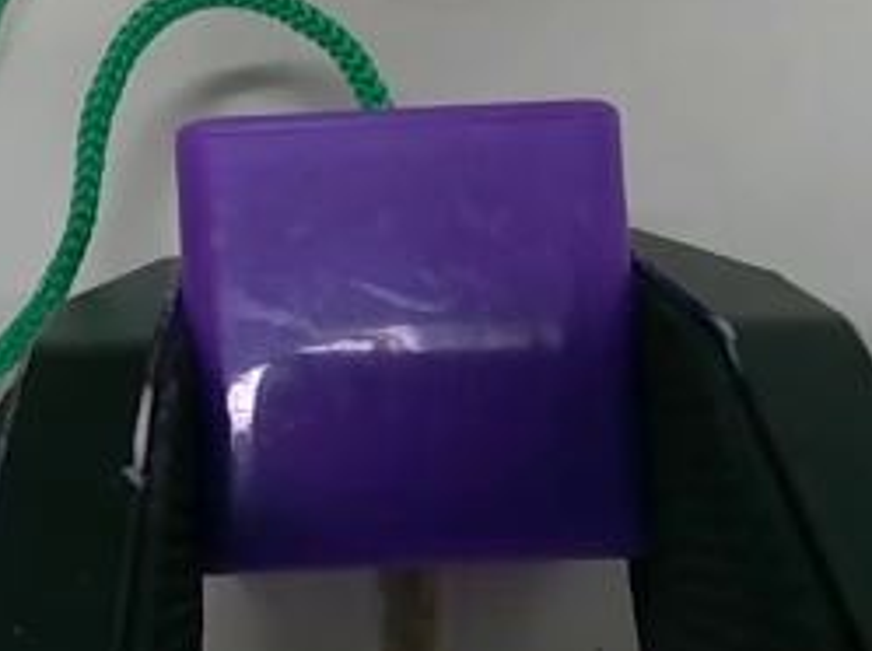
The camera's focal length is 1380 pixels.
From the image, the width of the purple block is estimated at 3 cm.
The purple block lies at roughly 8 cm from the camera.
